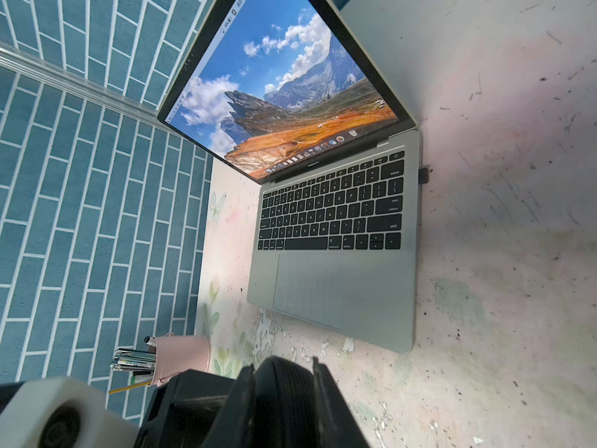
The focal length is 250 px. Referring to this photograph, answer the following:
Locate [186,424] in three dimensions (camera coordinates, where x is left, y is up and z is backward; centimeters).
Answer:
(6.4, -10.5, -13.3)

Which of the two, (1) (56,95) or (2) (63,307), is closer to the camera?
(2) (63,307)

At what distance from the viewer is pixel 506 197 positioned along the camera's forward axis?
22.0 cm

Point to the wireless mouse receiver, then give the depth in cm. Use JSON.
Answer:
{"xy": [423, 174], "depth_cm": 27.0}

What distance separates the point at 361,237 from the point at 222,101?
0.228 metres

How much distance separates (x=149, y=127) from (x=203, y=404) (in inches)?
29.90

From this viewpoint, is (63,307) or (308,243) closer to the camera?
(308,243)

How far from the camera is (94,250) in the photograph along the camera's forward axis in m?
0.567

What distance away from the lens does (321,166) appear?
38.3 centimetres

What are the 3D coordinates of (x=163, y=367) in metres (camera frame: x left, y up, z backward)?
(0.282, -0.278, -0.493)

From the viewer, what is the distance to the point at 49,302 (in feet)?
1.632

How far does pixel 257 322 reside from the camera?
17.48 inches

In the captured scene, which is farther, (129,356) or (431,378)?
(129,356)

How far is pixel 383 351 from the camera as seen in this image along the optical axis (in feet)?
0.880

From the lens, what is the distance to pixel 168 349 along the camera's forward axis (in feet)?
1.674

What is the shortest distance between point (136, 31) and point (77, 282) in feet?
1.711

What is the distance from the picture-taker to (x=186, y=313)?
0.681 m

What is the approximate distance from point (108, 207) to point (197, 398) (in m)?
0.644
